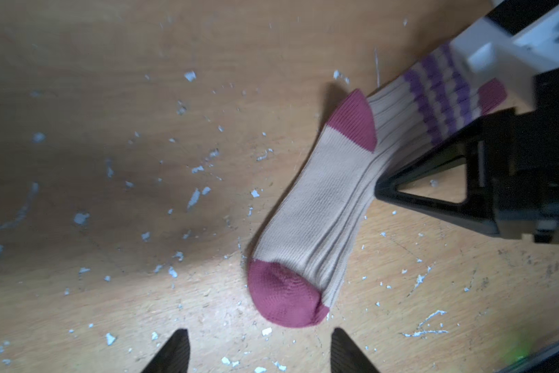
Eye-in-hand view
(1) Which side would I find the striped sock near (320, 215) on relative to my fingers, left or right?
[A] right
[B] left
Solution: A
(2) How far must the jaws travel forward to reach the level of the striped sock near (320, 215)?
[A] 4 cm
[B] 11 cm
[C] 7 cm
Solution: B
